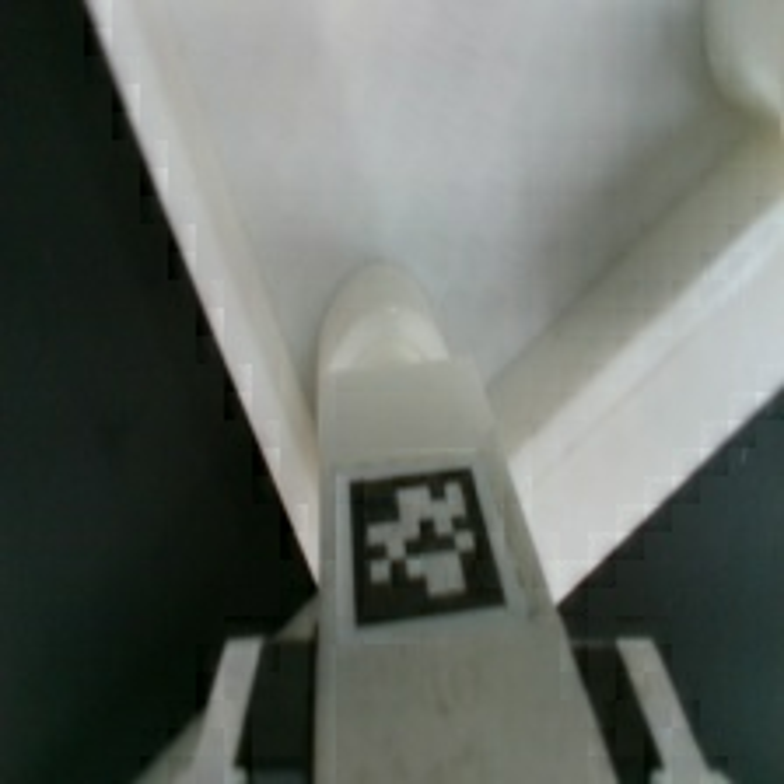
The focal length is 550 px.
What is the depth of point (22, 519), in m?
0.146
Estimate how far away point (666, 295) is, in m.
0.135
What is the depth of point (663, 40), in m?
0.146
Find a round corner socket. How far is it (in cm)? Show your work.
Pixel: (379, 316)
Opposite edges: (325, 326), (428, 308)
Span in the image = √((428 - 325)² + (326 - 308)²) = 105 px
Physical span ≈ 2.6 cm
Distance from the camera = focal length × physical span / span in the image = 550 × 2.6 / 105 = 13.6 cm
